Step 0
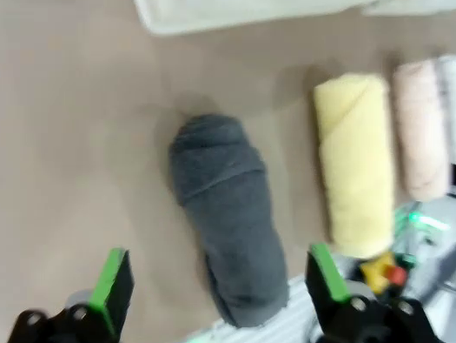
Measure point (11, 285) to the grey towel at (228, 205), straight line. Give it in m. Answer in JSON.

{"estimate_m": 0.216}

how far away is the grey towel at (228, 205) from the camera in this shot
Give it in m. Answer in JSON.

{"estimate_m": 0.247}

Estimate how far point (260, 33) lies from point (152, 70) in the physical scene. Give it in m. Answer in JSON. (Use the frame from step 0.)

{"estimate_m": 0.126}

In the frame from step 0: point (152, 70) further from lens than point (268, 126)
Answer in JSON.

{"estimate": false}

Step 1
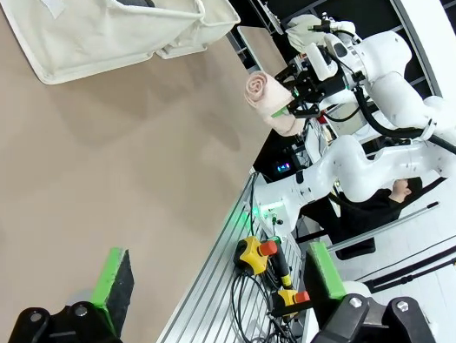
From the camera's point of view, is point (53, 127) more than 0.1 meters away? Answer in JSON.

{"estimate": true}

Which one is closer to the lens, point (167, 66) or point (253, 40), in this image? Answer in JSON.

{"estimate": "point (167, 66)"}

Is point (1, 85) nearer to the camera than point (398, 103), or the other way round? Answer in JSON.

{"estimate": "point (1, 85)"}

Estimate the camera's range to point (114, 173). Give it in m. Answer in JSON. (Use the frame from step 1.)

{"estimate_m": 0.370}

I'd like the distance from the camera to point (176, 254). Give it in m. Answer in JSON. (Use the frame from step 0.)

{"estimate_m": 0.304}

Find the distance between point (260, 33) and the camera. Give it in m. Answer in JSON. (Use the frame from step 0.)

{"estimate_m": 0.316}

